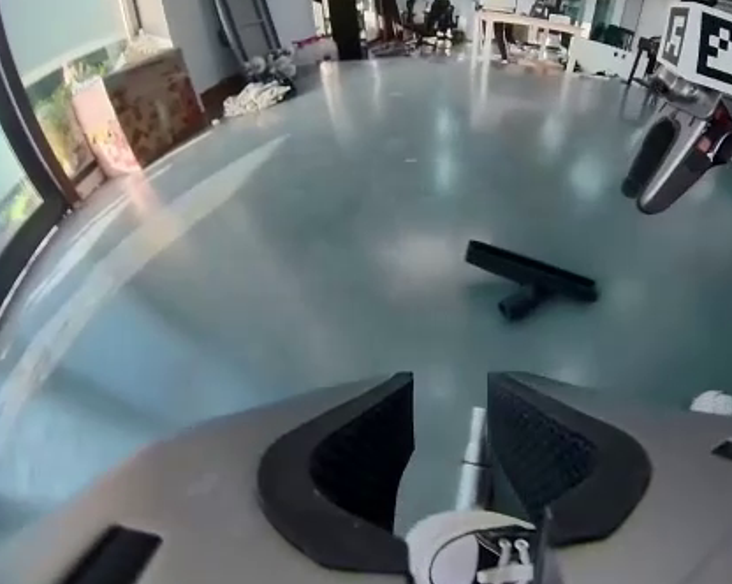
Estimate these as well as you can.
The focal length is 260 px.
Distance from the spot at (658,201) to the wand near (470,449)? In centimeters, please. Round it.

35 centimeters

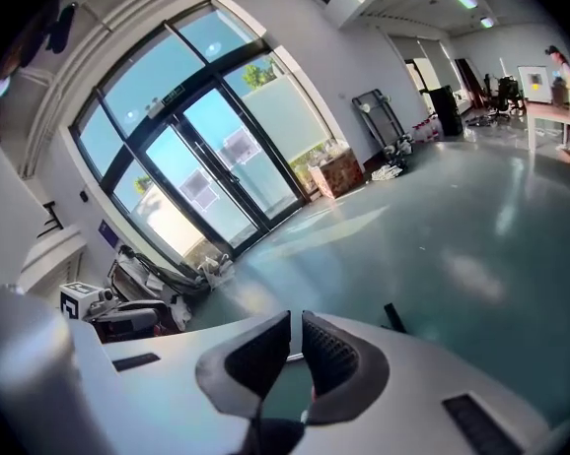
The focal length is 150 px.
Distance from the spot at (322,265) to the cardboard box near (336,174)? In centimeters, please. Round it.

135 centimeters

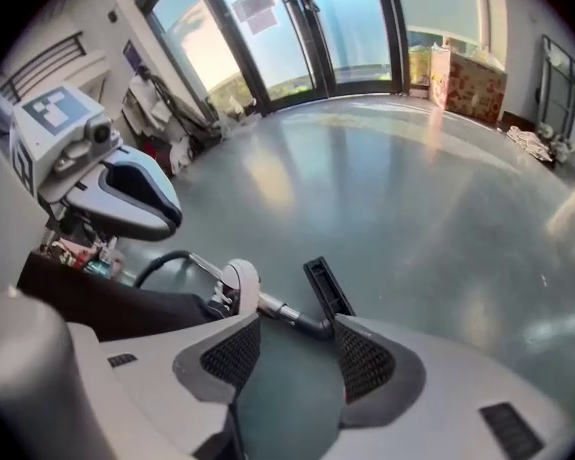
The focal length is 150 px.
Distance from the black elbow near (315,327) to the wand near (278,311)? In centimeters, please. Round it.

9 centimeters

